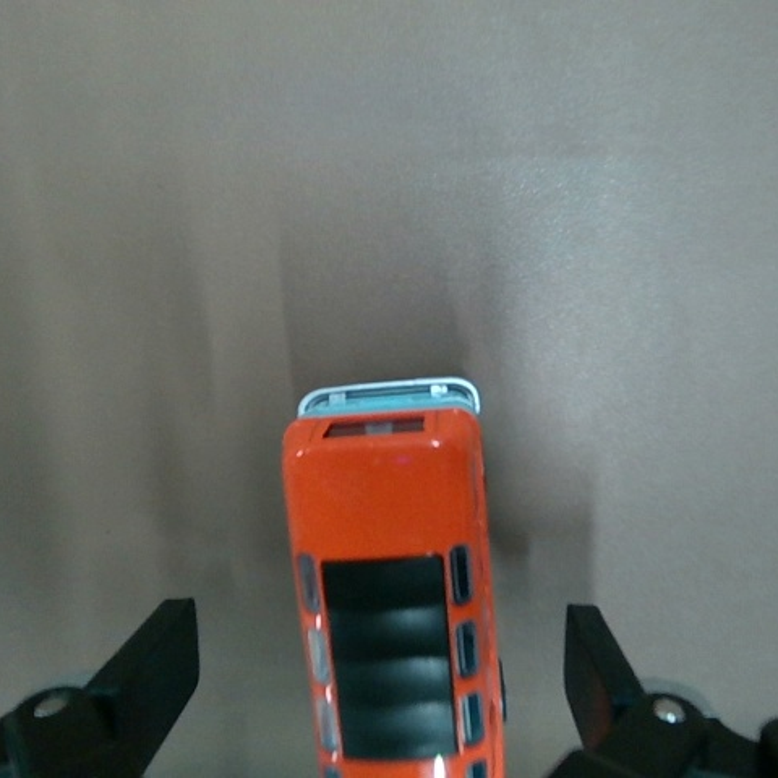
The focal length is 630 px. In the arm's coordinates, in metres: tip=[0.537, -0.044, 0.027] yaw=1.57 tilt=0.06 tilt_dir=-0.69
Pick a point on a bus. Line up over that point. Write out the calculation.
Bus: at (389, 584)
Spot straight below the gripper: (387, 619)
Gap right in the picture: about 0.004 m
Gap up in the picture: about 0.024 m
Picture right, in the arm's axes = (cos(yaw), sin(yaw)) = (cos(1.57), sin(1.57)) = (0.001, 1.000)
Picture up, in the arm's axes = (-sin(yaw), cos(yaw)) = (-1.000, 0.001)
Move = gap right * picture right + gap up * picture up = 0.004 * (0.001, 1.000) + 0.024 * (-1.000, 0.001) = (-0.024, 0.004) m
New position = tip + move = (0.537, -0.044) + (-0.024, 0.004) = (0.513, -0.040) m
Length of the move = sqrt((-0.024)^2 + 0.004^2) = 0.024 m
Already lined up (within 0.02 m)? 0.024 >= 0.02, so no
